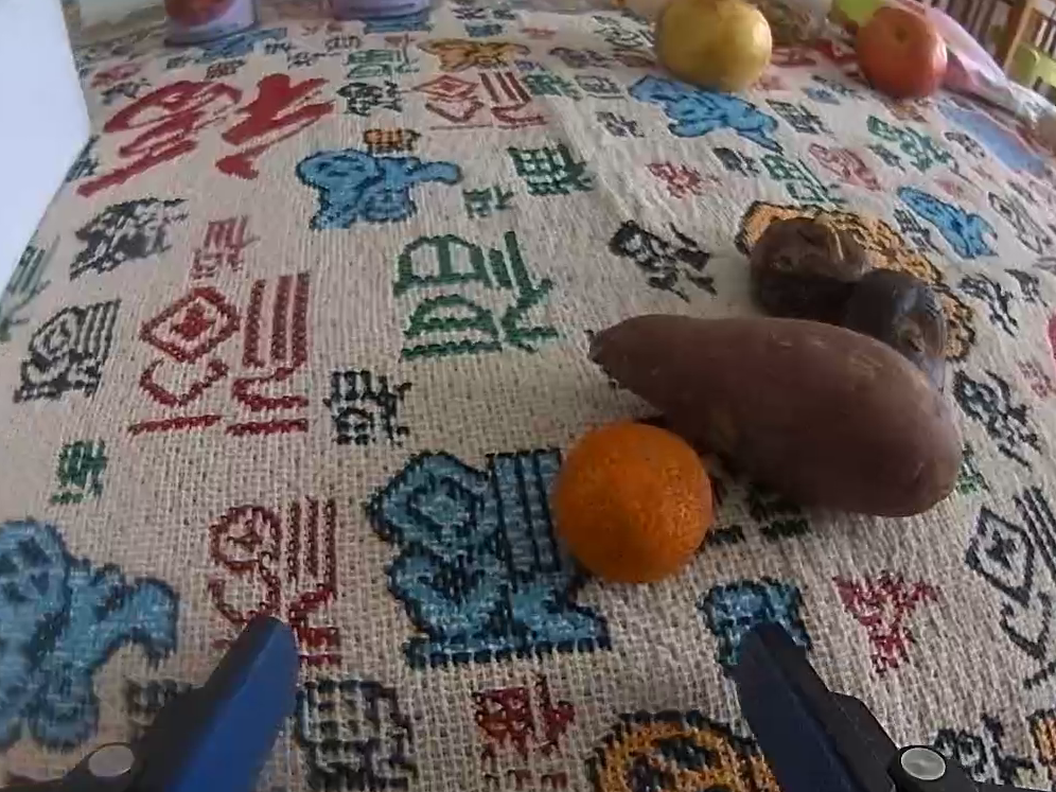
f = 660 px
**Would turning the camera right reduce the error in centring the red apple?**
yes

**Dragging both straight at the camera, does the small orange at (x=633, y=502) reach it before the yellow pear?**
yes

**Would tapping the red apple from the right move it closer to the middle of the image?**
yes

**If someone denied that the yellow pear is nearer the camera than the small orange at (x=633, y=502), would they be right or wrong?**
right

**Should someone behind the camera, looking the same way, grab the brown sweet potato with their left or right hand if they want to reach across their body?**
left

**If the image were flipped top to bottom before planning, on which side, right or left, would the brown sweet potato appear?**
right

